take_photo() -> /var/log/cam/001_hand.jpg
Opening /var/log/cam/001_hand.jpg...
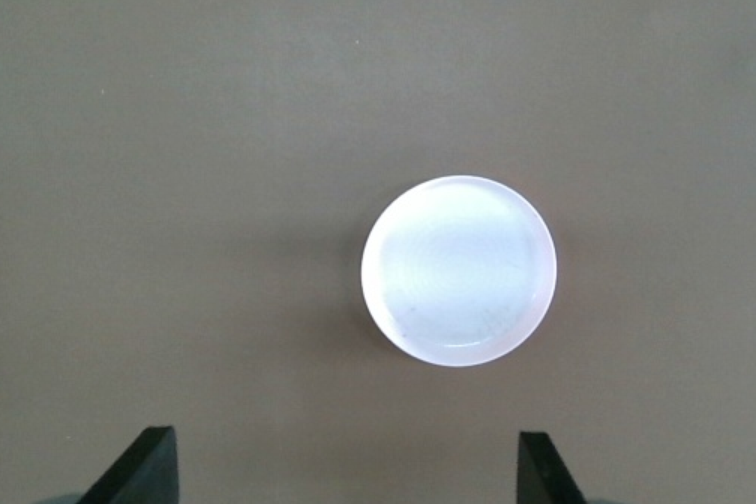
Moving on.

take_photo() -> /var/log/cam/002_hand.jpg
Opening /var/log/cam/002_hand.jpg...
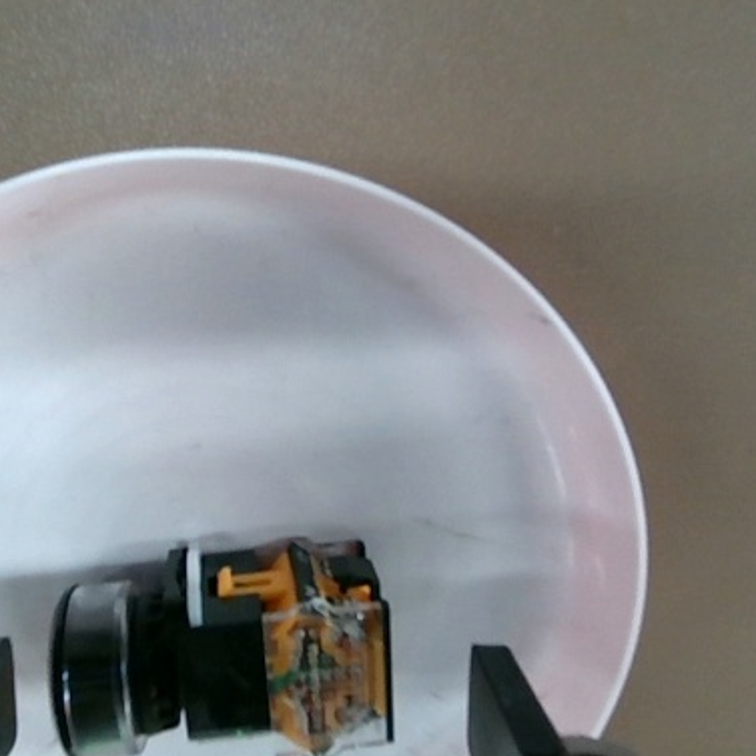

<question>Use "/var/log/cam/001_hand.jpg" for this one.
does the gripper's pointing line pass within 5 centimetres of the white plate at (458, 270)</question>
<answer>no</answer>
